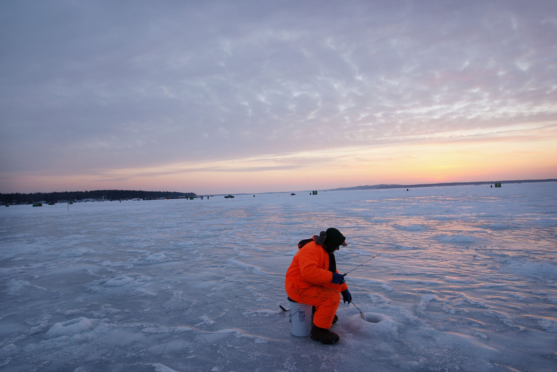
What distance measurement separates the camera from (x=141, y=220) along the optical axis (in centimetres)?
1744

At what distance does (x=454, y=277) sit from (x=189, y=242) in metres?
7.18

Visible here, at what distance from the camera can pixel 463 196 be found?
102ft

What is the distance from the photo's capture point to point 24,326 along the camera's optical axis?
11.4 ft

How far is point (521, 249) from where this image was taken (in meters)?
6.30

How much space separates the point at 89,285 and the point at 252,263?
116 inches

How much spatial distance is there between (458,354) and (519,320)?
1.21 m

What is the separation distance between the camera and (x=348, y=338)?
9.72ft

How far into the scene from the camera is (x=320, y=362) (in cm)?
255

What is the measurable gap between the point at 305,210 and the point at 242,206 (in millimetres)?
11106

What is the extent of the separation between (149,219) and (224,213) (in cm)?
544

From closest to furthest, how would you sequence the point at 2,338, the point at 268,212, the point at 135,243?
the point at 2,338
the point at 135,243
the point at 268,212

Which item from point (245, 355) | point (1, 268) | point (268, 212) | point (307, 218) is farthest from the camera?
point (268, 212)

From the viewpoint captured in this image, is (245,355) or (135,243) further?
(135,243)

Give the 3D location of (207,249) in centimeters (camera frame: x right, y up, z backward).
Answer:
(-193, -173, -795)

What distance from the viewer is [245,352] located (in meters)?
2.76

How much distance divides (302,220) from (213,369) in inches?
455

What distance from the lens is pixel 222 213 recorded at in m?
20.8

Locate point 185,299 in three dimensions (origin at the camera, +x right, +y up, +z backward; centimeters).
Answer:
(-134, -163, -424)

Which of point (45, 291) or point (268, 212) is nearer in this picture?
point (45, 291)

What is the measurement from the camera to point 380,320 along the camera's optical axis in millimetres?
3314

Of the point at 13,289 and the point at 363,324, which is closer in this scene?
the point at 363,324

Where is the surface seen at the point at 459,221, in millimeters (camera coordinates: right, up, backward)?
(6889, -1364, -11141)
